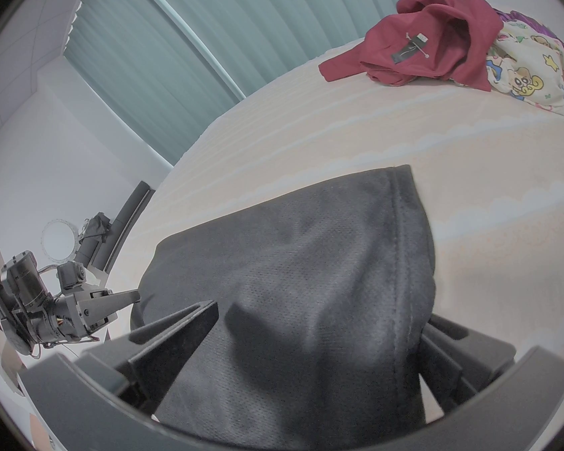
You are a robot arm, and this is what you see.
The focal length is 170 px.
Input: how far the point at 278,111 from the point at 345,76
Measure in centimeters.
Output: Approximately 16.8 cm.
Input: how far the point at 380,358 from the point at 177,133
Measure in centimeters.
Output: Approximately 235.3 cm.
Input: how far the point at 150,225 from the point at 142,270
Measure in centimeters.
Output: Approximately 22.9 cm.
